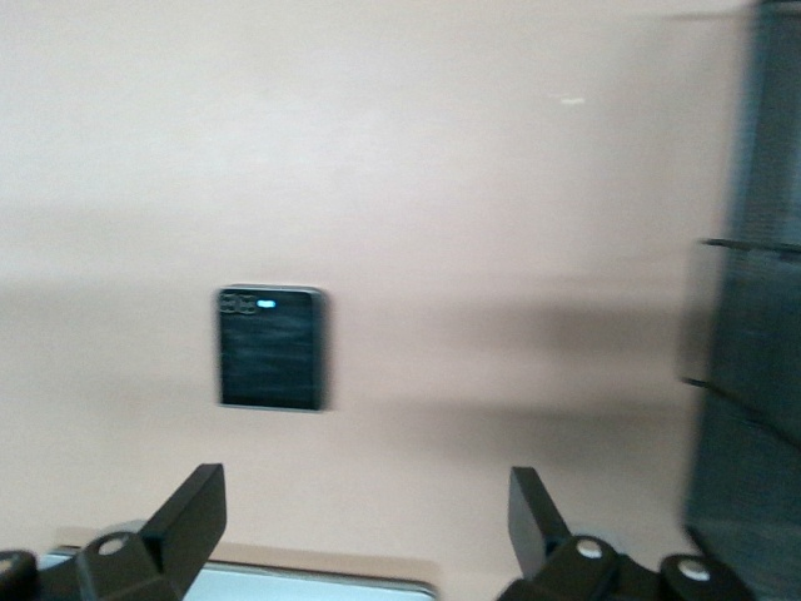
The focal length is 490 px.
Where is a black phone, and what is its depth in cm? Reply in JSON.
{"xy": [270, 348], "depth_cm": 33.1}
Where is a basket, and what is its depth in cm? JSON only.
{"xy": [752, 313], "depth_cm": 29.2}
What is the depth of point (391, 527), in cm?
34.6
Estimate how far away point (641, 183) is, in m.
0.291
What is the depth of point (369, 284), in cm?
31.9
